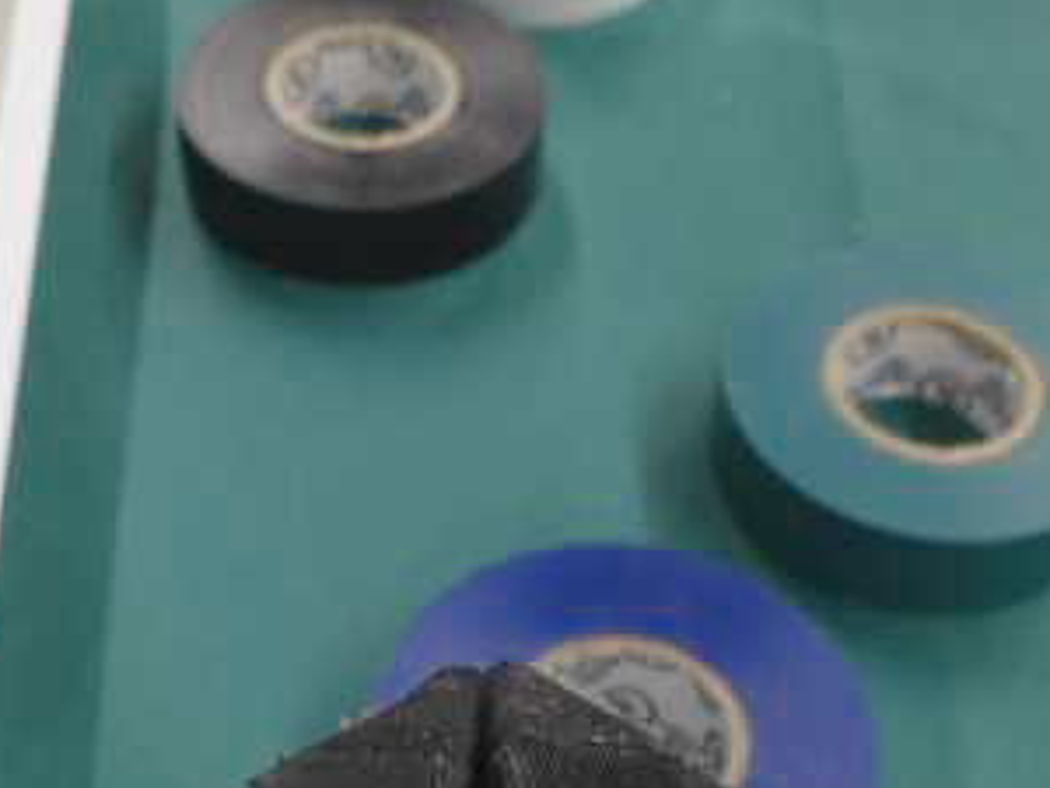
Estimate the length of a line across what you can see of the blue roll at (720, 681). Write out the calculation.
True size ~ 6.7 cm
Opposite edges: (440, 599), (873, 727)
Size in pixels = sqrt((873 - 440)**2 + (727 - 599)**2) = 452 px
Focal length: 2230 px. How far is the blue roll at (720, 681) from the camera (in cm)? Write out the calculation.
Depth = focal length * true size / size in pixels = 2230 * 6.7 / 452 = 33.1 cm
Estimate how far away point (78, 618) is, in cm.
34.8
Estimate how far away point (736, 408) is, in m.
0.365
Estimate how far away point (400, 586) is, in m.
0.356
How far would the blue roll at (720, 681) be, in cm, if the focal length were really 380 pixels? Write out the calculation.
Depth = focal length * true size / size in pixels = 380 * 6.7 / 452 = 5.6 cm
